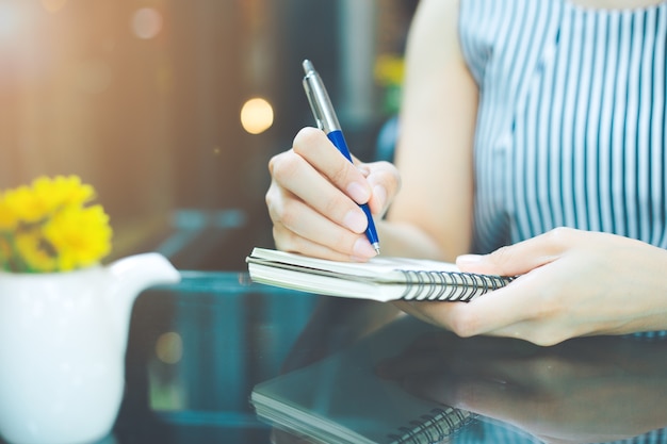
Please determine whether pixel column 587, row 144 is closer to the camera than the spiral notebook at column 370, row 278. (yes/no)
no
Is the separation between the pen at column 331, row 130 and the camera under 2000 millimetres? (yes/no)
yes
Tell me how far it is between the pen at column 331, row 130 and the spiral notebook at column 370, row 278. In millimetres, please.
about 125 millimetres
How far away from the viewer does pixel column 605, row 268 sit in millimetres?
about 662 millimetres
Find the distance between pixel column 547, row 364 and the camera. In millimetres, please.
about 674 millimetres
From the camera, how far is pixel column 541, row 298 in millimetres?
about 644 millimetres
